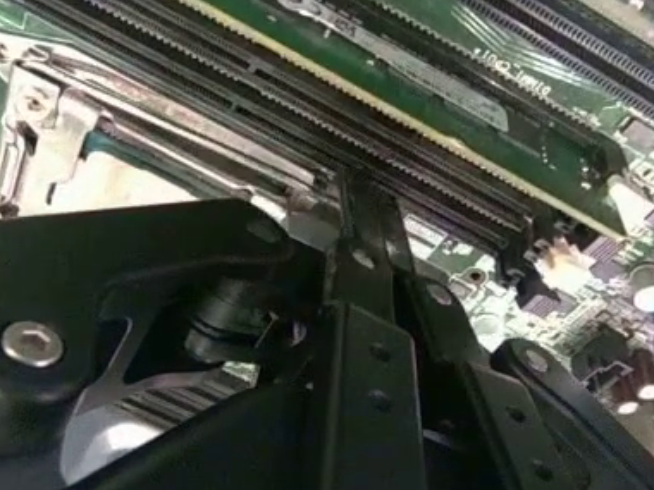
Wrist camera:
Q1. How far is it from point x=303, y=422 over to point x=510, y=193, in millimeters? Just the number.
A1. 93

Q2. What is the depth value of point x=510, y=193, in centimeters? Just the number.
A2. 15.7

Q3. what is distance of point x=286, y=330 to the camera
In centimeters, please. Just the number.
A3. 11.5

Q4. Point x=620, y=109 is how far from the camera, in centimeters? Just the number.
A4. 14.3

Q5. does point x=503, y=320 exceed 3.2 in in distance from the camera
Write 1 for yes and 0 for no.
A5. 1

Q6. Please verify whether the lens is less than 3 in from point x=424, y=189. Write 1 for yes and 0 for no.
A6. 0

